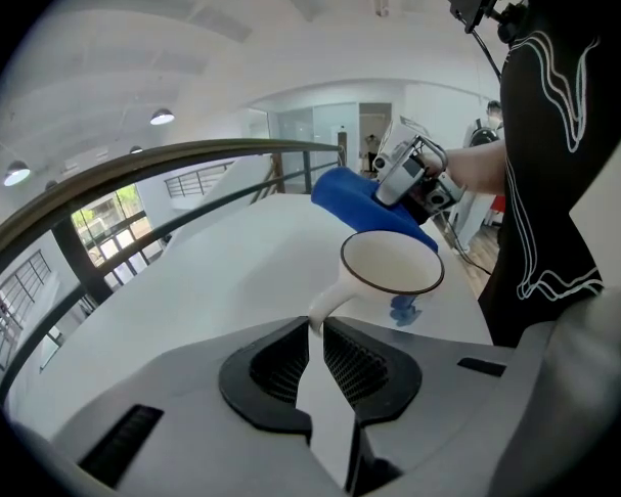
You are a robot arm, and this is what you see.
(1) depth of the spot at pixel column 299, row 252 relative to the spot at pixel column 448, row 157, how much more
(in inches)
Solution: 6.3
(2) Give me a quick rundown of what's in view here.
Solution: A gripper is at a white tabletop with a mug right in front of it, and a blue cloth lies further back. Someone in black clothing with white line patterns stands on the right, with a hand-held device over the cloth. Behind the table there's a railing and a bright white interior with hanging lamps.
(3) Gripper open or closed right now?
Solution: It looks nearly closed, with the finger tips close together at the mug's handle.
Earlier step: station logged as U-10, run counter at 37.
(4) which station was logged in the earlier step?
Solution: The station logged was U-10.
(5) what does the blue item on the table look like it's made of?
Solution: It looks like soft fabric.
